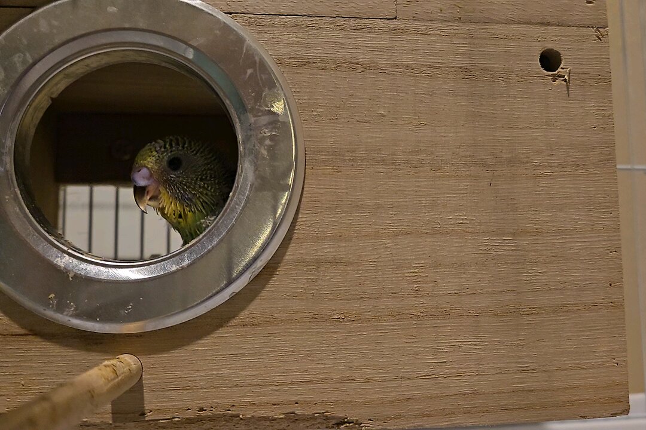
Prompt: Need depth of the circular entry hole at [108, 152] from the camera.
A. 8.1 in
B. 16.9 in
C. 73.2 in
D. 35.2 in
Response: A.

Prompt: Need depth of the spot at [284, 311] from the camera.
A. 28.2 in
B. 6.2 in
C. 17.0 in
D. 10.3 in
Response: B.

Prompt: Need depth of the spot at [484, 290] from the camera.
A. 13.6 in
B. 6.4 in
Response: B.

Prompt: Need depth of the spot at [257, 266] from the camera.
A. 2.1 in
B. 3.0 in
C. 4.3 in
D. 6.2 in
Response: D.

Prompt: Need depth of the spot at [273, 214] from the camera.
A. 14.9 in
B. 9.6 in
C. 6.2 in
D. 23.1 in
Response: C.

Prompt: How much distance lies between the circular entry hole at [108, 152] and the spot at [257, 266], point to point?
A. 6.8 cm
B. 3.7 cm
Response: A.

